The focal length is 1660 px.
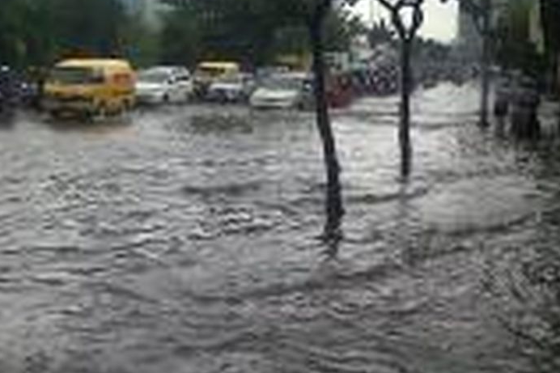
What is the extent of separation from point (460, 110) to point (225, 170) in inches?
1425

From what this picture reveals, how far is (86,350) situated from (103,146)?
2446 centimetres

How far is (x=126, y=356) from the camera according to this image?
434 inches

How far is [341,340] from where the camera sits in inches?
464

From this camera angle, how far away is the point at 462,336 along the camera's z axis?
39.5 feet

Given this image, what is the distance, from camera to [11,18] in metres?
62.5

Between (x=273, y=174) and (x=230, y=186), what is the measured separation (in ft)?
8.32

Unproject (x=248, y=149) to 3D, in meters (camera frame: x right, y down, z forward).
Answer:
(-0.68, -0.79, 35.38)

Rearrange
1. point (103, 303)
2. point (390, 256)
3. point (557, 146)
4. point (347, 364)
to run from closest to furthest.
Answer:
1. point (347, 364)
2. point (103, 303)
3. point (390, 256)
4. point (557, 146)

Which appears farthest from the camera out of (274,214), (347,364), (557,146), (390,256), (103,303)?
(557,146)

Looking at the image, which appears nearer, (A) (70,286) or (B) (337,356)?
(B) (337,356)

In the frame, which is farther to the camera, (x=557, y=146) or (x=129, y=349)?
(x=557, y=146)

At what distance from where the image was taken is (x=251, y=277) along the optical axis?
15.2 metres

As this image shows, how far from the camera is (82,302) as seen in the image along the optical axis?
1338 cm

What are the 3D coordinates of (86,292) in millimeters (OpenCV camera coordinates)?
(-1632, 896, 13951)

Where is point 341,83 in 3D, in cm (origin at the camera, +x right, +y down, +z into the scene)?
(260, -438, 7090)

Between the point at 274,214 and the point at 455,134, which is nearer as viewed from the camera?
the point at 274,214

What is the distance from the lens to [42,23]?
221 feet

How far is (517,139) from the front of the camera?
4006 cm

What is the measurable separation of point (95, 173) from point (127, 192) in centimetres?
352

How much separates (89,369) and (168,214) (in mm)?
10654

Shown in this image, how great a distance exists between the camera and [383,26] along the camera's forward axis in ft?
133

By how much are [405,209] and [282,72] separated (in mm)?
44583
